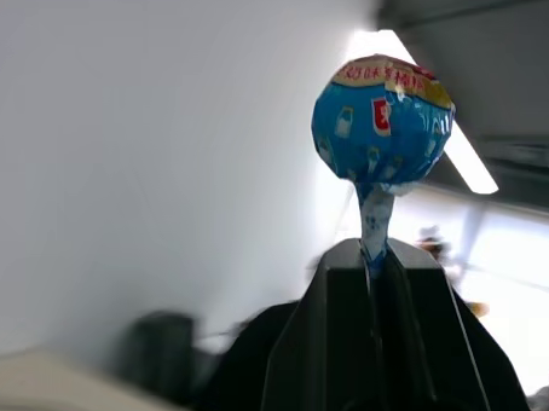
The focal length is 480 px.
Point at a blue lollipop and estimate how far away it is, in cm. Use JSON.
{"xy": [381, 123], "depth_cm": 8.9}
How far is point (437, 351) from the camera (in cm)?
6.3
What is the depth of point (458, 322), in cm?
6.8
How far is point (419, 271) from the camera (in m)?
0.076
